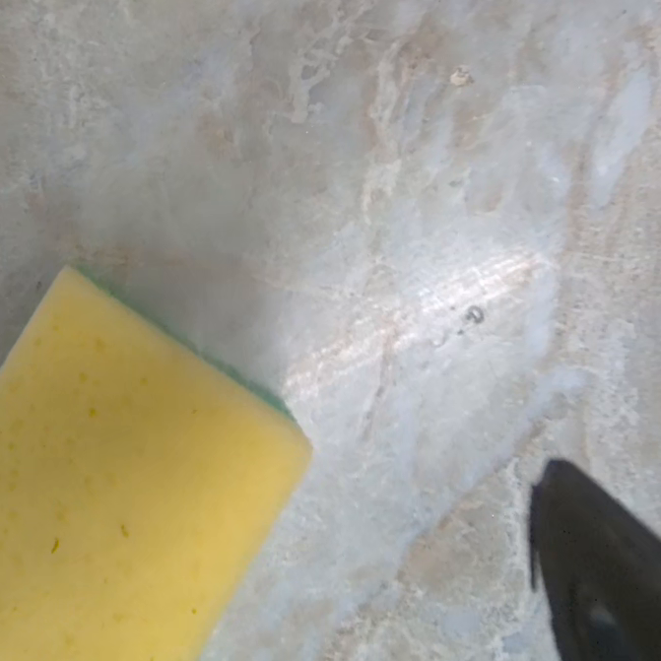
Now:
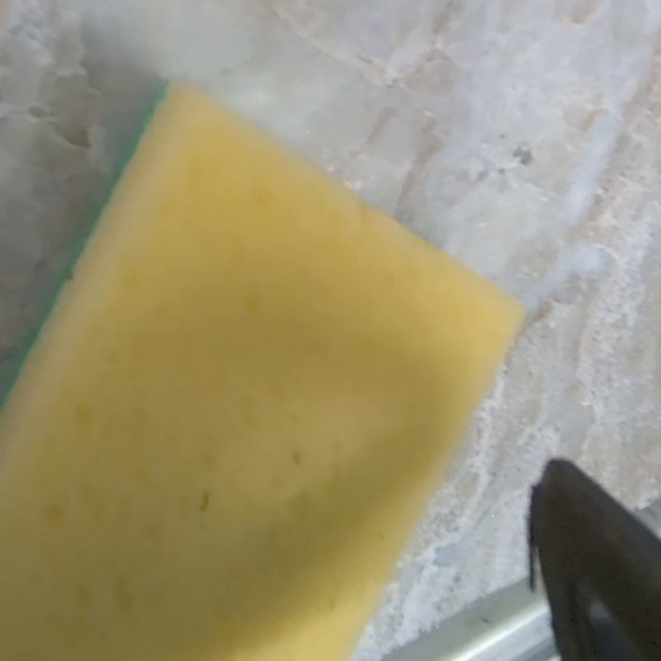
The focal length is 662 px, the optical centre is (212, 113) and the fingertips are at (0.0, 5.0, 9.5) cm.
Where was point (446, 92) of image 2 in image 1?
[395, 290]
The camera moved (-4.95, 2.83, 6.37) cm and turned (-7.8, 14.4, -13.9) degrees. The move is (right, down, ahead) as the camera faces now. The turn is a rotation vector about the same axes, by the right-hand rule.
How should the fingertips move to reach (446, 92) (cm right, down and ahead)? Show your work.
In image 1: (395, 290)
Lens distortion: small
Corrected for the turn = (395, 290) rotated by (7.8, -14.4, 13.9) degrees = (189, 210)
Shift in x = 189 - 446 = -257 px
Pixels from centre = 189 - 212 = -23 px
Depth = (focal length × move right - pixels from centre × move ahead) / shift = (662 × (-4.95) - (-23) × 6.37) / (-257) = (-3276.9 - (-146.51)) / (-257) = -3130.39 / (-257) = 12.2 cm
Right of the camera = (x - centre x) × depth / focal length = (446 - 212) × 12.2 / 662 = 4.3 cm
Down from the camera = (y - centre y) × depth / focal length = (92 - 113) × 12.2 / 662 = -0.4 cm
From the fingertips = (right, down, depth) - fingertips = (4.3, -0.4, 12.2) - (0.0, 5.0, 9.5) = (4.3, -5.4, 2.7) cm
If I closed now, would that point be between the fingertips? no
